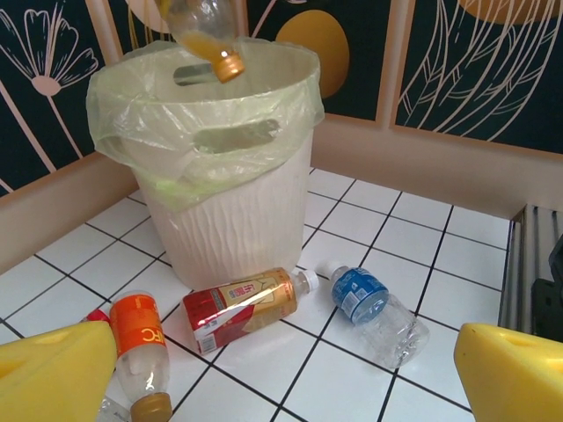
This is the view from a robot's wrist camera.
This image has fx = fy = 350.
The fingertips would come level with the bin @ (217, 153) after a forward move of 27.0 centimetres.
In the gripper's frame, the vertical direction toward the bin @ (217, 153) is down.
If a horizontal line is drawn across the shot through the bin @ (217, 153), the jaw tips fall below it.
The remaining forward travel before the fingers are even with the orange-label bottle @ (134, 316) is 24.8 centimetres.
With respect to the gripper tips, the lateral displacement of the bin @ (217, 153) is 6.5 centimetres left.
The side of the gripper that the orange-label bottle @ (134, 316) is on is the left.
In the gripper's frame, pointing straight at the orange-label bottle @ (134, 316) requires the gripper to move down.
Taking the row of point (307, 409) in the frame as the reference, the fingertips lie above it.
